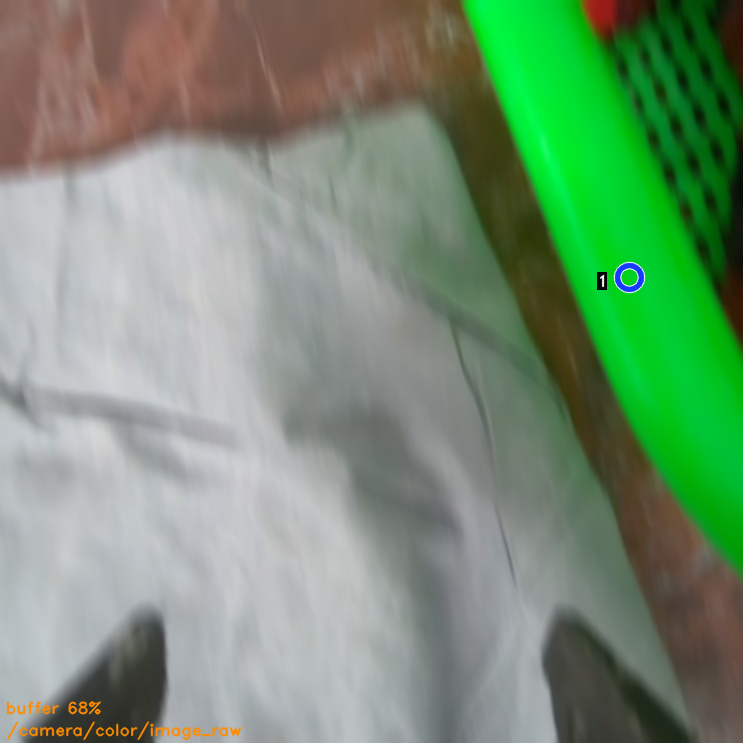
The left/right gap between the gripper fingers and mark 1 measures 42 mm to the right.
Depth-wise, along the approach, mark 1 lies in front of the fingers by 10 mm.
